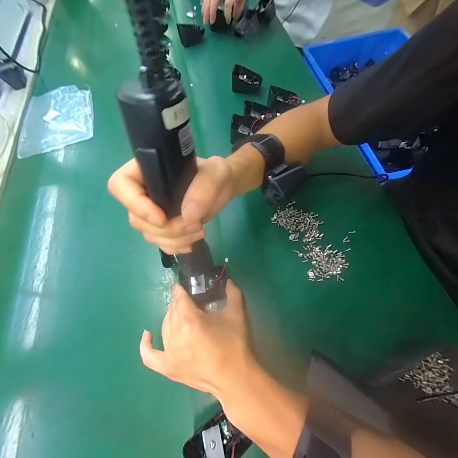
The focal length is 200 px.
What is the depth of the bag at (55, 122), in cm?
46.2
